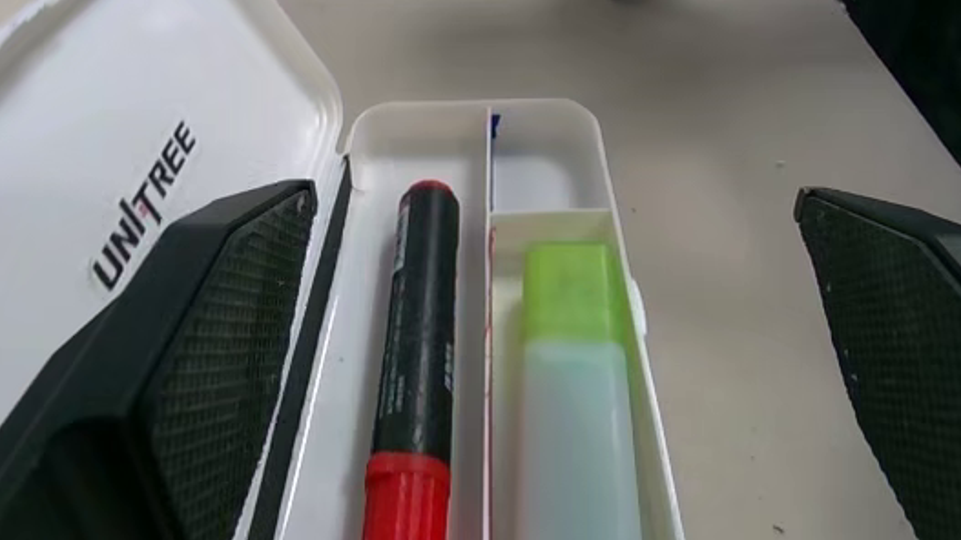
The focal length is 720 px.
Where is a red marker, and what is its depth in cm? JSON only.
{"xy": [407, 475], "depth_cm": 16.2}
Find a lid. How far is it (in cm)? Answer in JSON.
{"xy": [155, 88], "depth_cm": 17.2}
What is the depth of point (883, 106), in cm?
30.2
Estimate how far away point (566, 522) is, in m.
0.156
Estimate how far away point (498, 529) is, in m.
0.165
